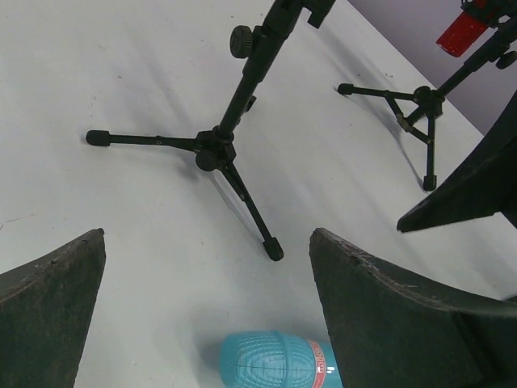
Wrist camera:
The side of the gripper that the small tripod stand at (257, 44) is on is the right.
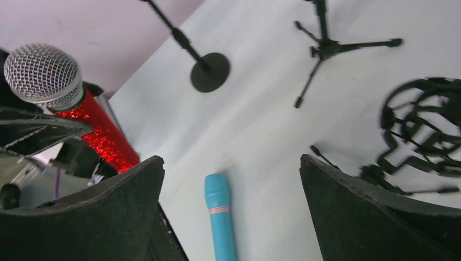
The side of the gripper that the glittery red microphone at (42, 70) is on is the left.
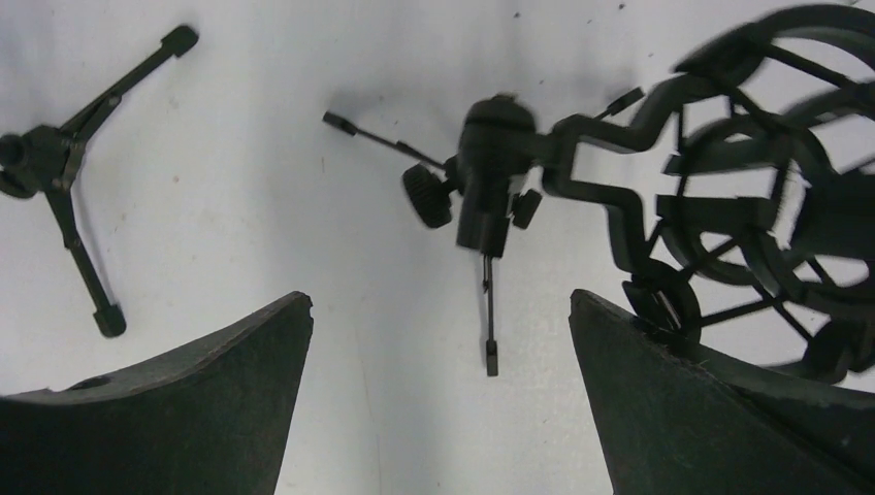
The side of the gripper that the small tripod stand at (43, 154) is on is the left.
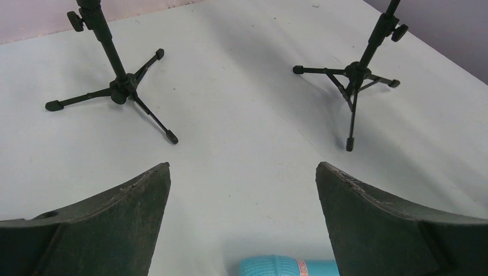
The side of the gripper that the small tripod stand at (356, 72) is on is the right.
